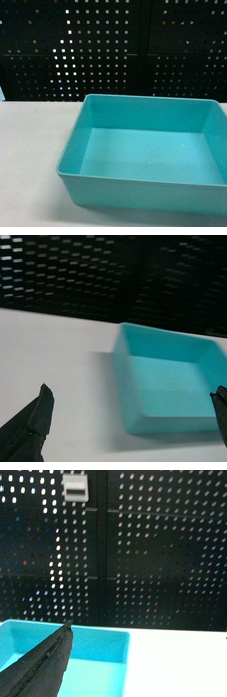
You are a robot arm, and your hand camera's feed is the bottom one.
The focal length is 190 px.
Along the gripper frame's vertical axis, how far is the blue box seen at (96,672) from where the gripper points in mm? No need to be exact.
Answer: Down 323 millimetres
In the left-right direction, how far is the blue box seen at (96,672) from the fingers in mm? No need to be exact.
Answer: Left 97 millimetres
Along the gripper's pointing direction, how far is the fingertip plane from the blue box seen at (96,672) in mm? No need to be exact.
Answer: Roughly 203 millimetres
